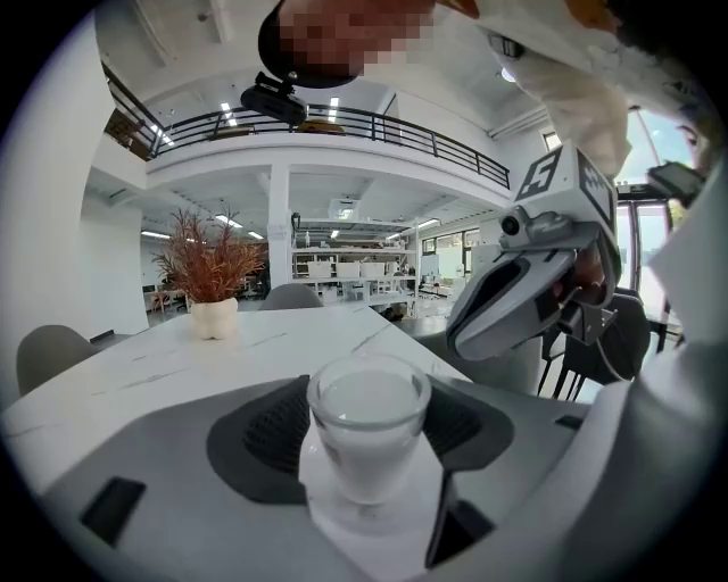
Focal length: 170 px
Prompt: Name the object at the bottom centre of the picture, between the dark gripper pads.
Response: A clear cup

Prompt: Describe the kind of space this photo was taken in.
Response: It is a bright, white indoor workspace with an upper balcony level.

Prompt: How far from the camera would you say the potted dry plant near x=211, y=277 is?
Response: About 0.8 feet

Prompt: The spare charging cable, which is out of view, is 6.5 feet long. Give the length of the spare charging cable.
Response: 6.5 feet

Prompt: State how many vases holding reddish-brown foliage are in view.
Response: Just one

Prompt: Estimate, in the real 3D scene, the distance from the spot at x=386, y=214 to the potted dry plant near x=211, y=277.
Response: About 16.0 feet

